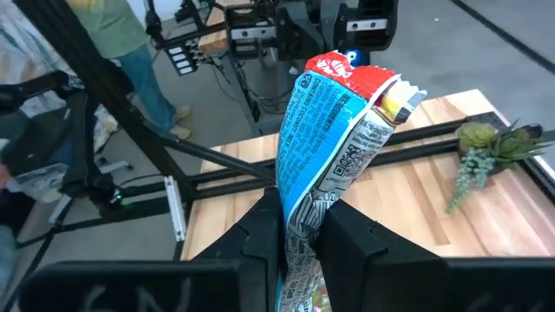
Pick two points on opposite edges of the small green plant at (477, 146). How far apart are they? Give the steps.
Actual span ~ 10.2 cm
Opposite edges: (463, 125), (494, 171)
Apparent span = sqrt((494 - 463)**2 + (171 - 125)**2) = 55 px
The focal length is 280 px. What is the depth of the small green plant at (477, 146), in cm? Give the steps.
Depth = focal length * actual span / apparent span = 280 * 10.2 / 55 = 51.9 cm
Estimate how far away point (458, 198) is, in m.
0.53
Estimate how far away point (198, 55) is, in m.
1.64
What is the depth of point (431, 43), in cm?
235.4
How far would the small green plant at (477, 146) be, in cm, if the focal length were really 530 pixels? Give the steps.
Depth = focal length * actual span / apparent span = 530 * 10.2 / 55 = 98.3 cm
